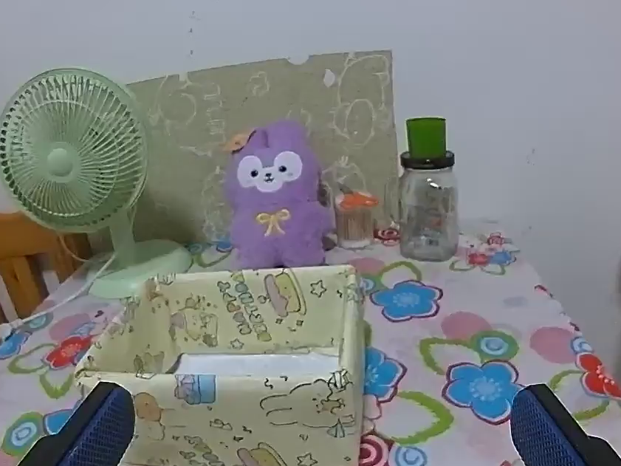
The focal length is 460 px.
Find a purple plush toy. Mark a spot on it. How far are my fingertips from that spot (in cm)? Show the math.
Where the fingertips would meet: pixel (325, 383), depth: about 12.9 cm
Purple plush toy: pixel (273, 176), depth: about 60.4 cm
Ahead = object depth - fingertip depth = 60.4 - 12.9 = 47.5 cm
Right of the fingertips: about -6.6 cm
Down from the fingertips: about -14.6 cm
Distance = sqrt(ahead^2 + right^2 + down^2) = sqrt(47.5^2 + (-6.6)^2 + (-14.6)^2) = 50.1 cm
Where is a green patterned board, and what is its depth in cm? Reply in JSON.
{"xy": [339, 93], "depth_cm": 64.7}
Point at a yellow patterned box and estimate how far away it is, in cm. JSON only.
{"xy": [281, 410], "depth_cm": 26.5}
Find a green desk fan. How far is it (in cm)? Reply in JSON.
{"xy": [72, 150], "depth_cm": 46.5}
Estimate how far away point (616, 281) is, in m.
0.746
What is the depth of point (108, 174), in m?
0.495
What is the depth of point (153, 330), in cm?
39.0
